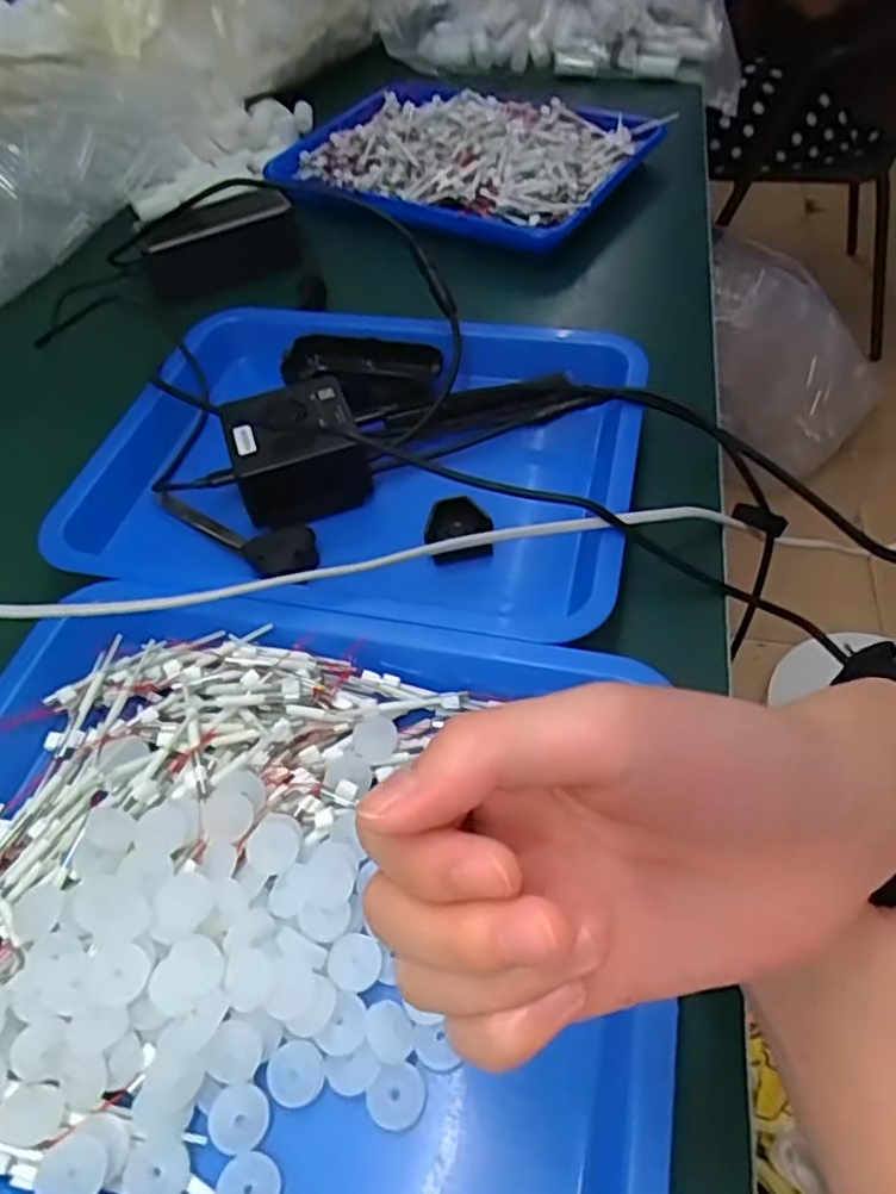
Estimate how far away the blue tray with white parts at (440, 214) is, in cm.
68.6
